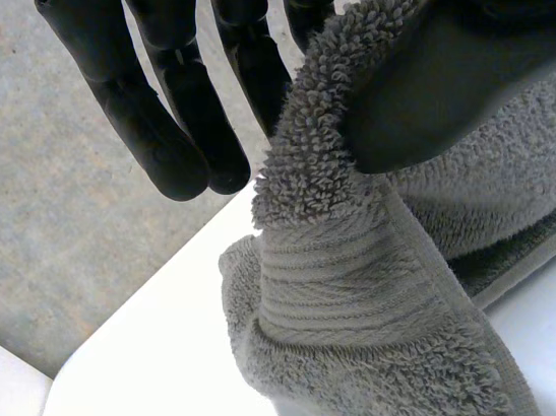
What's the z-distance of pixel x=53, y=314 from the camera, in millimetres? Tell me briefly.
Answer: The depth of pixel x=53, y=314 is 634 millimetres.
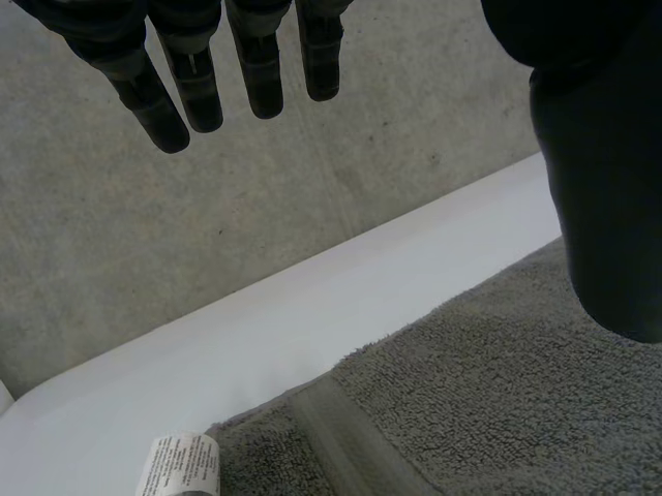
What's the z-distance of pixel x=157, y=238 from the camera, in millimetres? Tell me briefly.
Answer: The depth of pixel x=157, y=238 is 622 millimetres.
